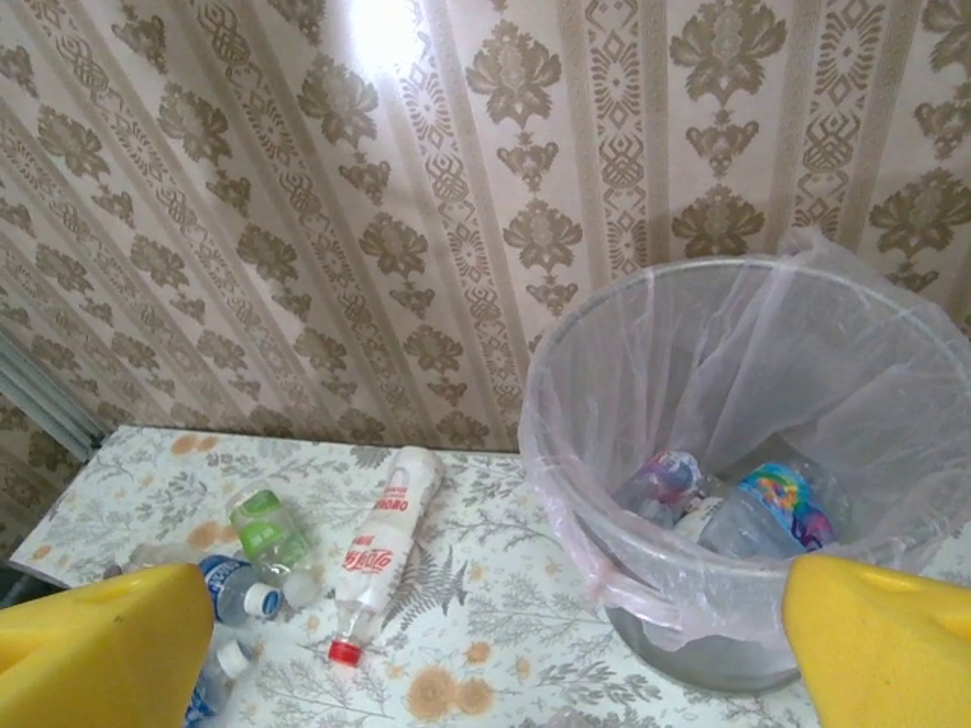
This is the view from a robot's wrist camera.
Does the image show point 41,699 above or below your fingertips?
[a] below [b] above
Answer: a
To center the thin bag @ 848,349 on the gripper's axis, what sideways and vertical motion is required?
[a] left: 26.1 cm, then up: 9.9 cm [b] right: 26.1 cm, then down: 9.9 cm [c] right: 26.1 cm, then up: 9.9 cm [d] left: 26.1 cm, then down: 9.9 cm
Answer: b
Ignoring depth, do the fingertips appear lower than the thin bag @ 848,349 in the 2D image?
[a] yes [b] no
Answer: a
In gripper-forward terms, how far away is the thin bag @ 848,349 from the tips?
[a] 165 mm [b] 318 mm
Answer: b
